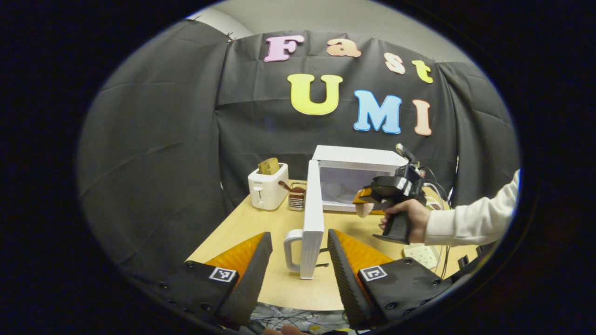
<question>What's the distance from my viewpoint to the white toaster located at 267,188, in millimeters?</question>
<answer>578</answer>
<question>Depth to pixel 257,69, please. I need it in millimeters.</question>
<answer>761</answer>
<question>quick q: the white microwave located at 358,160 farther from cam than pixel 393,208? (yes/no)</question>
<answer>Yes.</answer>
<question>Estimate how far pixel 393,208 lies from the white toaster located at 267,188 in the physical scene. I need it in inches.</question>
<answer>17.9</answer>
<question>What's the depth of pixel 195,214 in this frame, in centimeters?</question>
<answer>72.6</answer>
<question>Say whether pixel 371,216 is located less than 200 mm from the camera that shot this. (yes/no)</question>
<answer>No.</answer>
